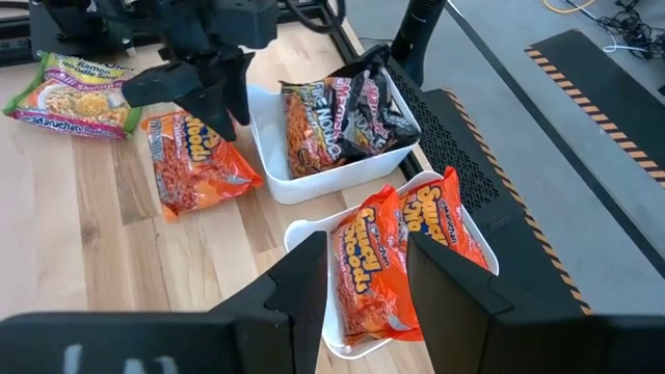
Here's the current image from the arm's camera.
checking depth order, the spot at <486, 127> or the orange-red packets seen at <370, 272> nearer the camera? Use a full sentence.
From the camera's viewpoint, the closer of the spot at <486, 127> and the orange-red packets seen at <370, 272> is the orange-red packets seen at <370, 272>.
Depth of the spot at <482, 55> from the viewer in cm? Use a full sentence.
Along the camera's viewing axis, the spot at <482, 55> is 191 cm out.
What's the camera's distance to the spot at <428, 110> in cm? Use a full sentence.
The spot at <428, 110> is at a depth of 89 cm.
